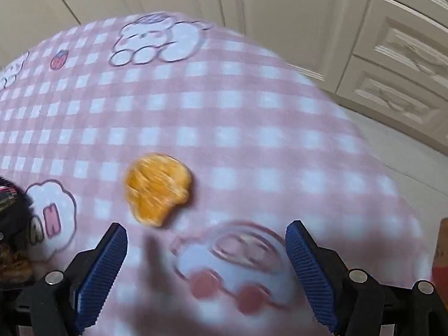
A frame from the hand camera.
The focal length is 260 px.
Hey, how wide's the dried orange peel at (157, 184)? 3.7 cm
